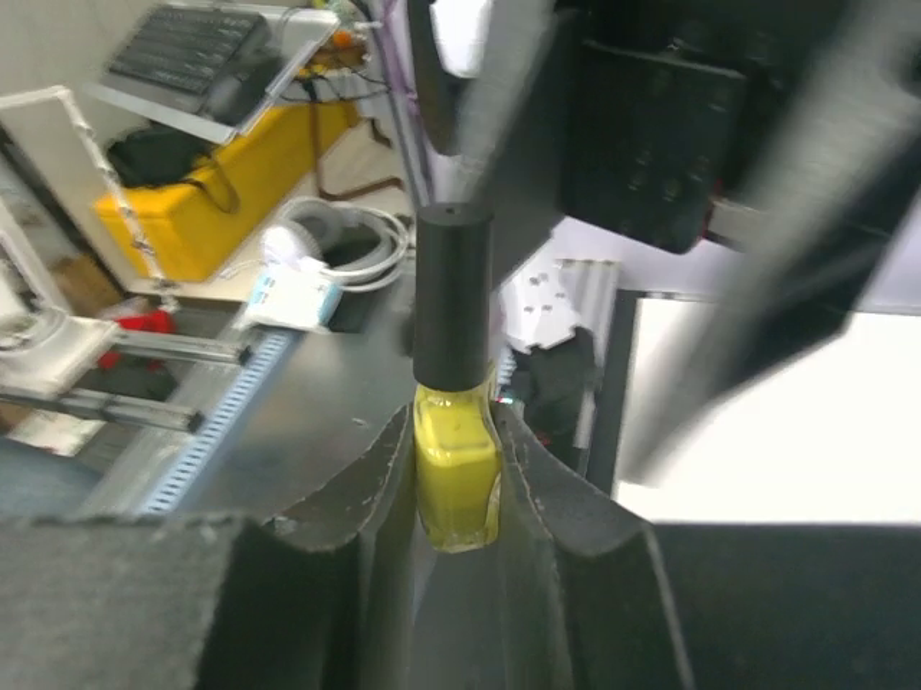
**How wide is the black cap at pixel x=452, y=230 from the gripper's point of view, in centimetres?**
For the black cap at pixel x=452, y=230, the width is 1.4 cm.

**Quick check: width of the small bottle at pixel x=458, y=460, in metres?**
To grasp the small bottle at pixel x=458, y=460, the gripper must open about 0.015 m.

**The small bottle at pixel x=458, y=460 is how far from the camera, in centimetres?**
Looking through the camera, the small bottle at pixel x=458, y=460 is about 10.9 cm away.

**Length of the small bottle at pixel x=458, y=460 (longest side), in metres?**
In real life, the small bottle at pixel x=458, y=460 is about 0.071 m long.

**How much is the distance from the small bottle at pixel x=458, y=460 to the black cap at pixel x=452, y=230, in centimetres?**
The distance of the small bottle at pixel x=458, y=460 from the black cap at pixel x=452, y=230 is about 4.4 cm.

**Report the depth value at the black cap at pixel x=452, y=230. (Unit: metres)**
The estimated depth of the black cap at pixel x=452, y=230 from the camera is 0.100 m.

